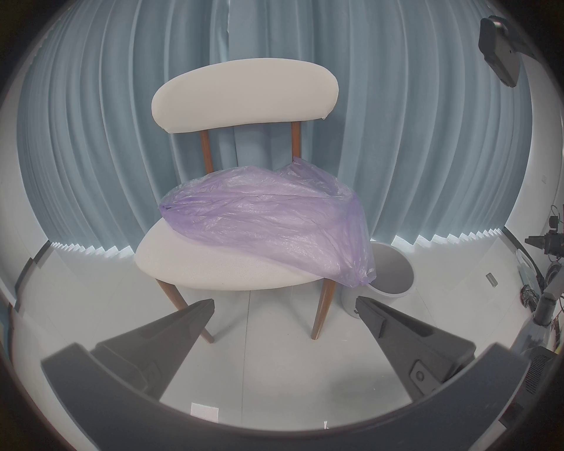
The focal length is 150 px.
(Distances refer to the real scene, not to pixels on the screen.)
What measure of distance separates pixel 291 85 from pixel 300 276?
415mm

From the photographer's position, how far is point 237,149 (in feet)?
1.605

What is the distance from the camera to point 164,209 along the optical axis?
244 mm

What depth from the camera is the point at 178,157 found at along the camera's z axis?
44.4 centimetres

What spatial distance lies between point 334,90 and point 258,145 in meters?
0.302

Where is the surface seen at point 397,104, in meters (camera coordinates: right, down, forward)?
(0.403, -0.420, 0.355)

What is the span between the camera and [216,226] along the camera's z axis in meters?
0.216

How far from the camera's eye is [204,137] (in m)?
0.417

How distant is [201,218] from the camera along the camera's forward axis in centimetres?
22.6

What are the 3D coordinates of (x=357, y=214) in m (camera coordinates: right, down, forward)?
(0.127, -0.018, 0.236)

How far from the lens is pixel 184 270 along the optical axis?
19.3 cm

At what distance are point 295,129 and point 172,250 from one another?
455 millimetres

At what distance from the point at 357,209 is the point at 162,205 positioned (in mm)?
367

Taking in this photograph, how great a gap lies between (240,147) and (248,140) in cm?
3.7

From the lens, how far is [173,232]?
0.226 m

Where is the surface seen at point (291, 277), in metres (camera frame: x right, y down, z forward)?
(0.012, 0.065, 0.188)

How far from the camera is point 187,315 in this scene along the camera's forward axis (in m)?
0.064
